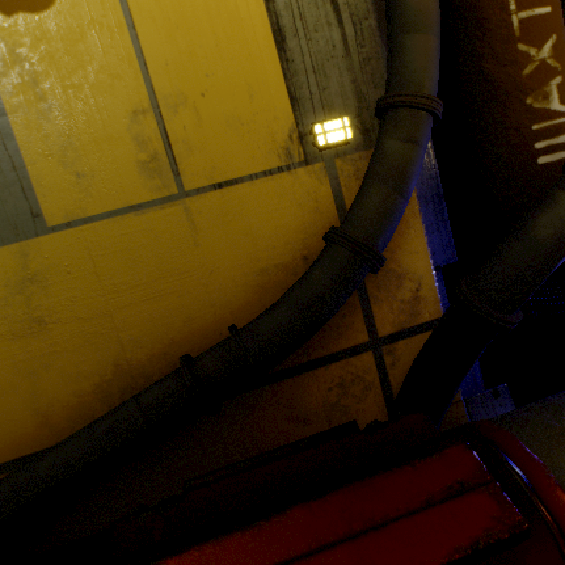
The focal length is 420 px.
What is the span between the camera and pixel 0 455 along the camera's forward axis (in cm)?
213

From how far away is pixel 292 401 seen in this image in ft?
7.67

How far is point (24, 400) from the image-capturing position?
211 cm

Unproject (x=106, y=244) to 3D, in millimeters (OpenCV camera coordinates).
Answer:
(-863, -192, 2076)

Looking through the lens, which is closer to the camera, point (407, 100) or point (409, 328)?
point (407, 100)

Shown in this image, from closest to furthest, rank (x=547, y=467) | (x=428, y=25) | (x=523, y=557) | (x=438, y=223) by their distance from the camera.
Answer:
1. (x=523, y=557)
2. (x=547, y=467)
3. (x=428, y=25)
4. (x=438, y=223)

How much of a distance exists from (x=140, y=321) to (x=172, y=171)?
0.78 m

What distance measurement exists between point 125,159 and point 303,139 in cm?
89

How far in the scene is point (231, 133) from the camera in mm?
2095

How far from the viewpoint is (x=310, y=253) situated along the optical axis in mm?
2242

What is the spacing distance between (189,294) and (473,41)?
193 centimetres

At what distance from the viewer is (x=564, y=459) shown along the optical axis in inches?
54.1

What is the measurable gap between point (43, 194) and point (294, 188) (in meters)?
1.21

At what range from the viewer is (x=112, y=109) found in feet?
6.55

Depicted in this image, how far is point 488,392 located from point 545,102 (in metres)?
1.63

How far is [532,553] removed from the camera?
47.8 inches

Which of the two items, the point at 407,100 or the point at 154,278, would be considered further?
the point at 154,278

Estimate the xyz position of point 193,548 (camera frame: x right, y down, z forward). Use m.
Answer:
(-0.27, 0.81, 1.31)

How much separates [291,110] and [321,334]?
1.20 metres

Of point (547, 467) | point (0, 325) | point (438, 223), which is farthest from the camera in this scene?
point (438, 223)

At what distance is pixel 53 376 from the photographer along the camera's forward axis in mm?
2119

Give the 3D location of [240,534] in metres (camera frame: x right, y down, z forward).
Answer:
(-0.13, 0.77, 1.32)

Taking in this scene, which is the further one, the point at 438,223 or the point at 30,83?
the point at 438,223
